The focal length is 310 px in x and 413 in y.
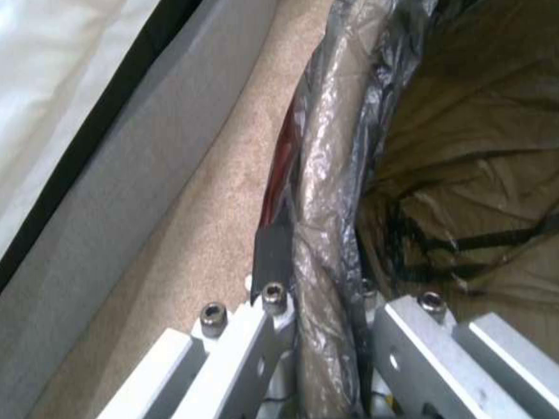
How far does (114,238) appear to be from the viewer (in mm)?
520

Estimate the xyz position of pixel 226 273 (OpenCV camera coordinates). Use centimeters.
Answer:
(-9.7, 8.7, 57.3)

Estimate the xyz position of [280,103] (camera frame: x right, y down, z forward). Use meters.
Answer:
(0.003, -0.193, 0.767)

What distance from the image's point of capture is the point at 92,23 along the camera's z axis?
0.363 metres

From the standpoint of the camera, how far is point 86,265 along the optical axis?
48.5cm

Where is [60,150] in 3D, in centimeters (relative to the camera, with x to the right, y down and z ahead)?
(-25.7, -5.2, 36.1)

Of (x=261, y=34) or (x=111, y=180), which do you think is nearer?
(x=111, y=180)

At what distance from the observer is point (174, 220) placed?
63.7cm

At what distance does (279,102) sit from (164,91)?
0.315 metres

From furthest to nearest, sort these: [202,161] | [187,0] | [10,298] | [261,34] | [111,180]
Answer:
[261,34], [202,161], [187,0], [111,180], [10,298]

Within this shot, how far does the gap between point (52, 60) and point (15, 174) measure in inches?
3.85

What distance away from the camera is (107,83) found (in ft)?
1.336

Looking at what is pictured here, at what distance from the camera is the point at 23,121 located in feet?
1.022

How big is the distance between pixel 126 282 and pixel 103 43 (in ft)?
1.070

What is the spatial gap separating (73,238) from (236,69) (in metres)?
0.448

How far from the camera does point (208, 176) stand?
0.681 meters

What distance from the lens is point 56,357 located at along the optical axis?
49.3cm

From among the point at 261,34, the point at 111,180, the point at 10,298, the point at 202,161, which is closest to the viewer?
the point at 10,298

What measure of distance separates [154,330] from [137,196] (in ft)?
0.575

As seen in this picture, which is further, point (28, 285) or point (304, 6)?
point (304, 6)

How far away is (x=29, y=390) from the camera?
0.464 meters

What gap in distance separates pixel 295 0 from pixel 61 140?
813 millimetres
